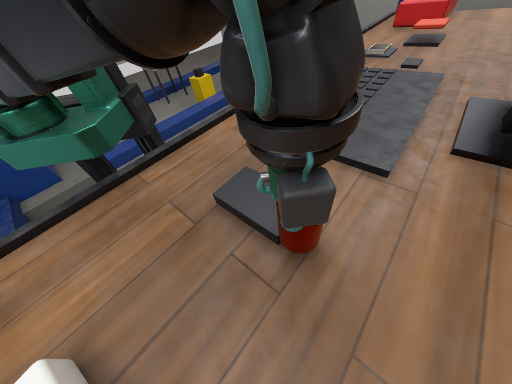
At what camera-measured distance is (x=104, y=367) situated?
0.772ft

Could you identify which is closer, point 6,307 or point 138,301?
point 138,301

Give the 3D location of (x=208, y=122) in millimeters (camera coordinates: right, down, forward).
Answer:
(-154, -225, 610)

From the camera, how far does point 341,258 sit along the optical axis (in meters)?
0.287

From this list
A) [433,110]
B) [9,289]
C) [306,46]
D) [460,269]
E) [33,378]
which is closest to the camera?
[306,46]

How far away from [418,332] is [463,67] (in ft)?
3.154

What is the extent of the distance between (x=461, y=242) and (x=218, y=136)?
22.59 inches

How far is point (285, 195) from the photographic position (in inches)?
4.20

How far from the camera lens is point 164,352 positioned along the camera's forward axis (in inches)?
9.36

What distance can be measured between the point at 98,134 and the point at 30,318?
49.8 centimetres

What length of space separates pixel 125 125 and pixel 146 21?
2.554 feet

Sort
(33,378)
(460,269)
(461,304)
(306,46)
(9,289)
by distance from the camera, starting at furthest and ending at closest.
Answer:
(9,289)
(460,269)
(461,304)
(33,378)
(306,46)

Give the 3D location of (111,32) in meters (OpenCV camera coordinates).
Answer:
(-0.077, -0.085, 0.101)

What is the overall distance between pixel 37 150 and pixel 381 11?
6.250 meters

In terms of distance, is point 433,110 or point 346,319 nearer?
point 346,319

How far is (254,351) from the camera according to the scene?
227 millimetres

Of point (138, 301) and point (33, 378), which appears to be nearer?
point (33, 378)

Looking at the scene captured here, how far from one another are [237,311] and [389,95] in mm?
711

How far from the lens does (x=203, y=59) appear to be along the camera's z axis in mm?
5446

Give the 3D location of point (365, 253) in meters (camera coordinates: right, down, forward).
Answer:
(0.167, 0.094, 0.288)

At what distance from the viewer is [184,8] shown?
7.7 centimetres

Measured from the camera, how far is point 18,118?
53.7 centimetres

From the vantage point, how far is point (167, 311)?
0.883 ft
